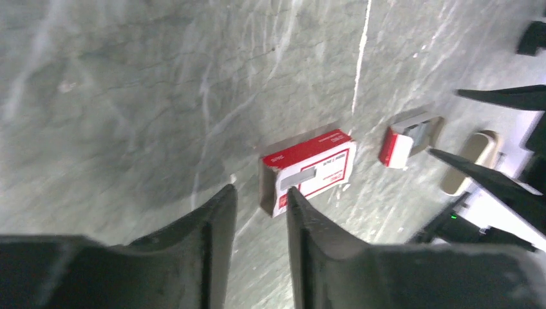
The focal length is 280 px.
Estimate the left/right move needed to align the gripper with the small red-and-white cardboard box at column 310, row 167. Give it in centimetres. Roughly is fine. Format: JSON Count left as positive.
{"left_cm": -3}
